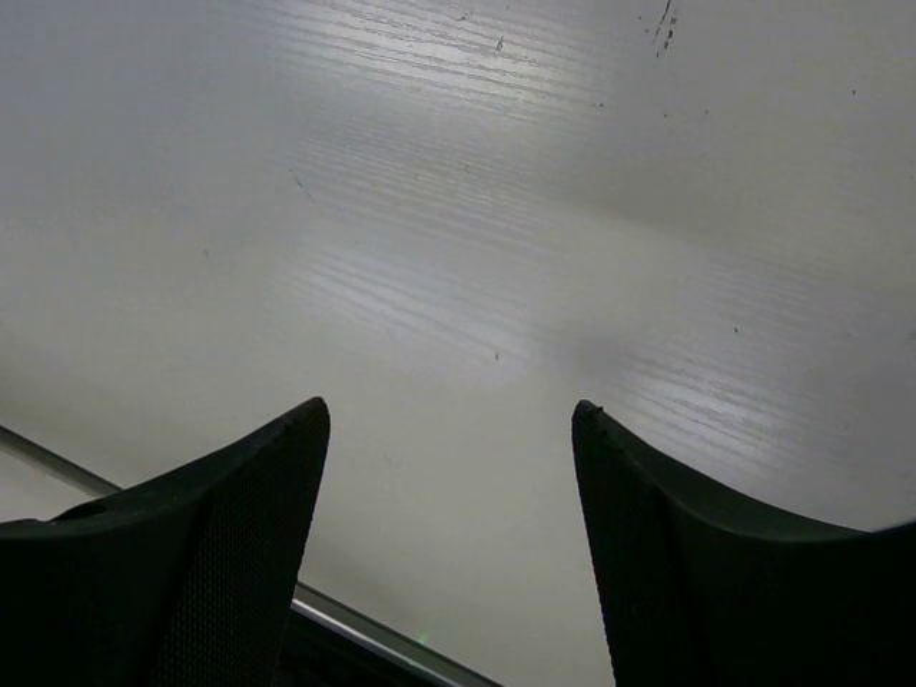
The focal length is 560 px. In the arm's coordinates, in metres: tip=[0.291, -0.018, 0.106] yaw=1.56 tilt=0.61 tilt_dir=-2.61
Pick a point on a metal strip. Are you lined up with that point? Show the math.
Metal strip: pixel (345, 621)
Spot straight below the gripper: (536, 311)
Offset right in the picture: about -0.112 m
Offset up in the picture: about -0.215 m
Picture right, in the arm's axes = (cos(yaw), sin(yaw)) = (cos(1.56), sin(1.56)) = (0.011, 1.000)
Picture up, in the arm's axes = (-sin(yaw), cos(yaw)) = (-1.000, 0.011)
Move = offset right * picture right + offset up * picture up = -0.112 * (0.011, 1.000) + (-0.215) * (-1.000, 0.011) = (0.214, -0.114) m
Target = tip + move = (0.291, -0.018) + (0.214, -0.114) = (0.505, -0.132) m
Distance to move = sqrt(0.214^2 + (-0.114)^2) = 0.242 m
Lined up (within 0.02 m)? 0.242 >= 0.02, so no
